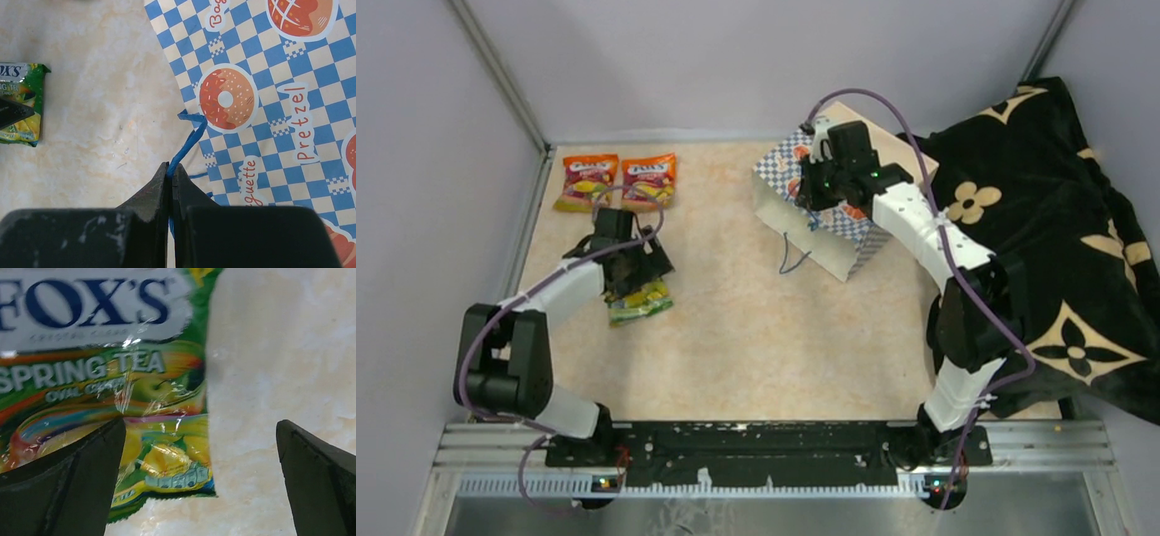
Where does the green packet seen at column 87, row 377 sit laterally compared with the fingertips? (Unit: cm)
left by 5.2 cm
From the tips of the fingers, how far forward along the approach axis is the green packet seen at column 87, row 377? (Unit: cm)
0.6 cm
